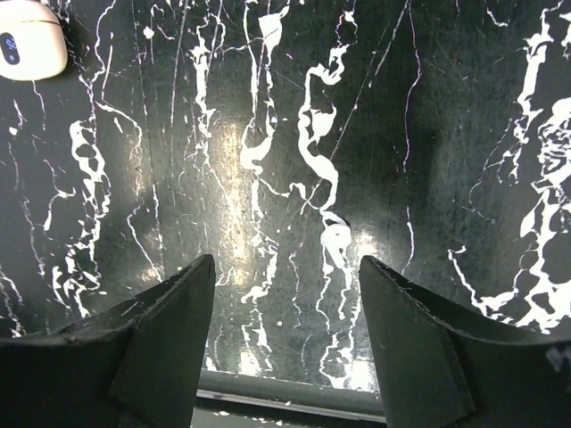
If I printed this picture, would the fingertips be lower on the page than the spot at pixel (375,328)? No
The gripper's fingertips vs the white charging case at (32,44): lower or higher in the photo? Lower
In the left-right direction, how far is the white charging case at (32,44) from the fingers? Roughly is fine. Left 6 inches
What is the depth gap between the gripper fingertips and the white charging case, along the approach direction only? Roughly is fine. 6 inches
